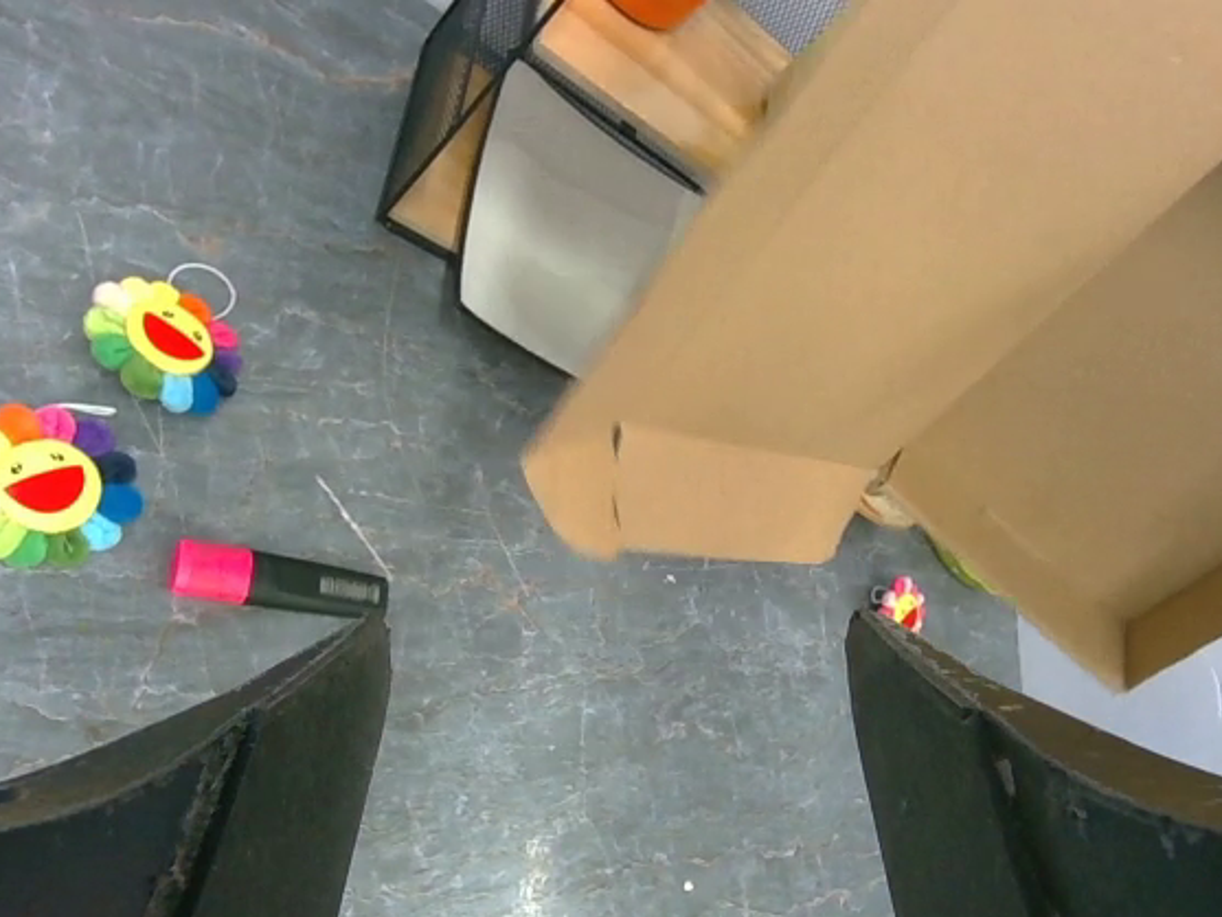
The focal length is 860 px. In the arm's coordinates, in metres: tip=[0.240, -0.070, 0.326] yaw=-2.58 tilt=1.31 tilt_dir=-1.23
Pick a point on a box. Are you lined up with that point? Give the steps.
Box: pixel (944, 288)
Where the gripper would land, going straight down: (172, 766)
Error right in the picture ≈ 0.204 m
Error up in the picture ≈ 0.185 m
Picture right, in the arm's axes = (cos(yaw), sin(yaw)) = (cos(-2.58), sin(-2.58)) = (-0.846, -0.533)
Picture up, in the arm's axes = (-sin(yaw), cos(yaw)) = (0.533, -0.846)
Move = error right × picture right + error up × picture up = 0.204 × (-0.846, -0.533) + 0.185 × (0.533, -0.846) = (-0.074, -0.265) m
New position = tip + move = (0.240, -0.070) + (-0.074, -0.265) = (0.166, -0.335) m
Length of the move = √((-0.074)² + (-0.265)²) = 0.275 m
Lined up (within 0.02 m)? 0.275 ≥ 0.02, so no
